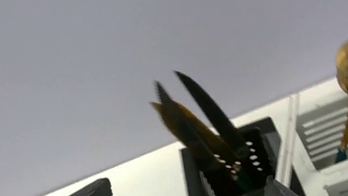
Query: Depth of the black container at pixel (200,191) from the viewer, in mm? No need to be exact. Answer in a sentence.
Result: It's roughly 356 millimetres from the lens.
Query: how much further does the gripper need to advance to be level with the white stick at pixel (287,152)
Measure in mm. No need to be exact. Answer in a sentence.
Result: The white stick at pixel (287,152) is 128 millimetres ahead.
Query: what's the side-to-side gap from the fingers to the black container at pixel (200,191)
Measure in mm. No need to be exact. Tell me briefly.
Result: Something like 7 millimetres right.
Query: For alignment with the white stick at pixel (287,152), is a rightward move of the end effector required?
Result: yes
